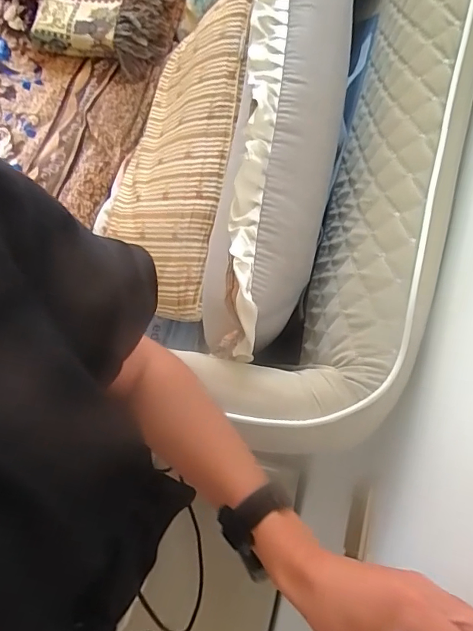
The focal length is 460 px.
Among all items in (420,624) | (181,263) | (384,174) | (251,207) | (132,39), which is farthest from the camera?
(132,39)

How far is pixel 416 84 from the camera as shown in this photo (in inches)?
23.84

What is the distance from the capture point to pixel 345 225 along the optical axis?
62.3cm

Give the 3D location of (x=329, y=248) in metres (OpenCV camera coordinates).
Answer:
(0.127, -0.091, 0.647)

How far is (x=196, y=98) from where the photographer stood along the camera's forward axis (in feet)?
3.124

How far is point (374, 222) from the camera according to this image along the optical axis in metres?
0.569

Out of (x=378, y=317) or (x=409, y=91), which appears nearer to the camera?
(x=378, y=317)

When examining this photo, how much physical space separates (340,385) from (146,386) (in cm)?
22.4

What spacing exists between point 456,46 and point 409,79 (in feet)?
0.206

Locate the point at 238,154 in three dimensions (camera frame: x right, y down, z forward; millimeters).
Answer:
(2, -175, 524)

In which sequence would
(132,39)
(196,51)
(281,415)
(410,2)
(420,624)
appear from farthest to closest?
1. (132,39)
2. (196,51)
3. (410,2)
4. (281,415)
5. (420,624)

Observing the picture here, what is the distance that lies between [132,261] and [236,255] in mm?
167

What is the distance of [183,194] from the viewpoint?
0.904 meters

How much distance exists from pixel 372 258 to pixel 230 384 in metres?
0.219

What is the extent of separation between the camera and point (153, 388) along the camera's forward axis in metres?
0.371

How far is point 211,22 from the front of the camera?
100.9 cm

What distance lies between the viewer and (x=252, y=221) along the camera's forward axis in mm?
528

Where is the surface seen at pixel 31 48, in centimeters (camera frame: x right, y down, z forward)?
(-49.8, -64.5, 116.1)

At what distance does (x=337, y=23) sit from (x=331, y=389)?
1.434 feet

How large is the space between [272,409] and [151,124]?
0.818m

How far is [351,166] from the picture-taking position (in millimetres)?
690

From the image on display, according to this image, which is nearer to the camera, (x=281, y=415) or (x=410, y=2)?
(x=281, y=415)

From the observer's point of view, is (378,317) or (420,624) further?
(378,317)
